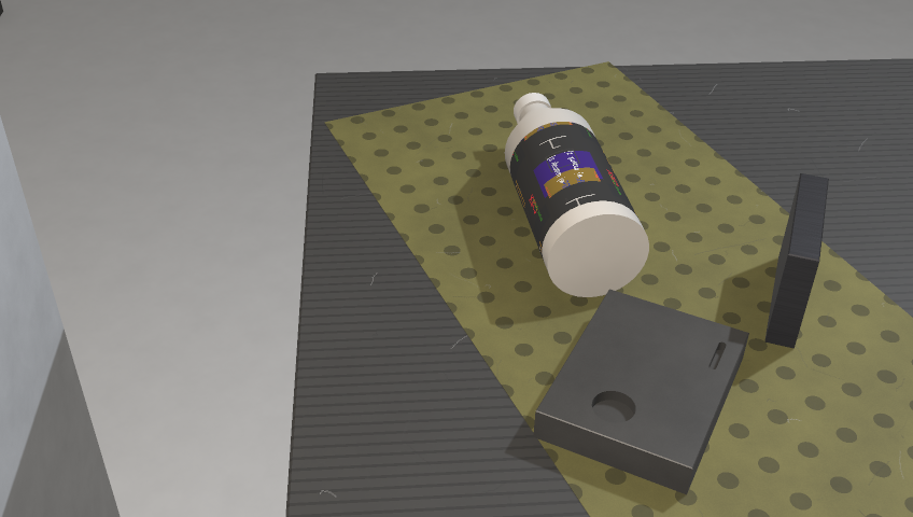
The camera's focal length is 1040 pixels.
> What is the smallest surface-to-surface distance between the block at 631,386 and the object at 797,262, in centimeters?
2.3
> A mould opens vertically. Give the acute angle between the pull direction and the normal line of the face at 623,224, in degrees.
90
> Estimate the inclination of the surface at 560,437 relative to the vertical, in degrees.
0
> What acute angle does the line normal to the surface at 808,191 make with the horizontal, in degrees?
90
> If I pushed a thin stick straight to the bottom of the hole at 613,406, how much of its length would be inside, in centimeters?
0.8
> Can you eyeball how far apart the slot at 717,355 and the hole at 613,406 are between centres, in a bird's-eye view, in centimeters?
8.1
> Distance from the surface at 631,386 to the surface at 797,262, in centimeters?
12.9
